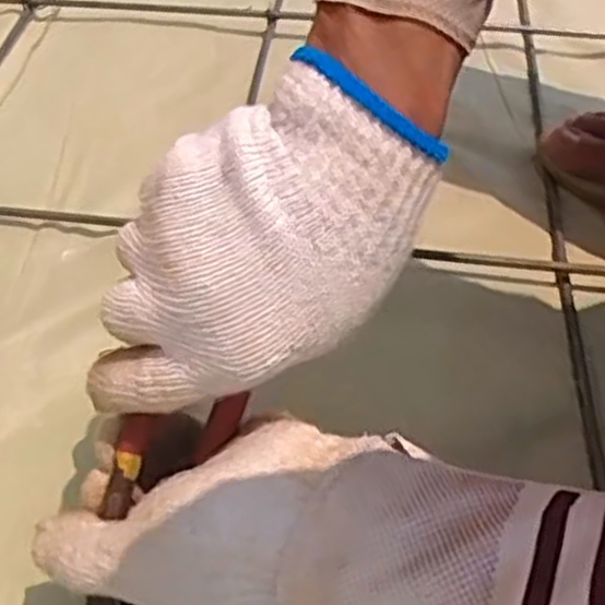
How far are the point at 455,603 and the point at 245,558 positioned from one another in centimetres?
7.3

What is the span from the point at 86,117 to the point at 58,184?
3.48 inches

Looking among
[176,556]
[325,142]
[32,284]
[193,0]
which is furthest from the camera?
[193,0]

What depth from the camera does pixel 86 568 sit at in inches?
13.48

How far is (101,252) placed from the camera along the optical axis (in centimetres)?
57.2

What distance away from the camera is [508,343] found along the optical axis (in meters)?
0.537

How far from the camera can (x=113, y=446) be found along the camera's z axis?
36.2 cm

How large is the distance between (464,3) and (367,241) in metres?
0.090

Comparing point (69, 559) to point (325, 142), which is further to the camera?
point (69, 559)

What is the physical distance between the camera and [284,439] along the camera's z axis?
0.338m

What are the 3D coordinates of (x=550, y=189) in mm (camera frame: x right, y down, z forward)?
(182, -85, 625)

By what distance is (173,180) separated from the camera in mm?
301

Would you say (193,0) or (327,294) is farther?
(193,0)

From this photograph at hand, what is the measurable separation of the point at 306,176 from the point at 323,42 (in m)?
0.049

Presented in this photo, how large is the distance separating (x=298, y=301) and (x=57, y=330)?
26.6 centimetres

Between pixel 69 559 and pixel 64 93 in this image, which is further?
pixel 64 93

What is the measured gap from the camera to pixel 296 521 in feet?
1.012

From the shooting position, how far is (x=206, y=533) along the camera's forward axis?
12.52 inches

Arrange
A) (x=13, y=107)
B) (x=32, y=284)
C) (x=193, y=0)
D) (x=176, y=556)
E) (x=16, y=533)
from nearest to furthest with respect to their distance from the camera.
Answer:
1. (x=176, y=556)
2. (x=16, y=533)
3. (x=32, y=284)
4. (x=13, y=107)
5. (x=193, y=0)

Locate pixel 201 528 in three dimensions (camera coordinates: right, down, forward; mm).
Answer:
(-37, 79, 320)

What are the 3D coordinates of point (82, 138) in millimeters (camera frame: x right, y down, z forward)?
(-174, -131, 654)

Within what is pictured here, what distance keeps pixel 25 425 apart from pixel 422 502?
26.7 cm

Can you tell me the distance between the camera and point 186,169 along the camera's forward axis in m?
0.302
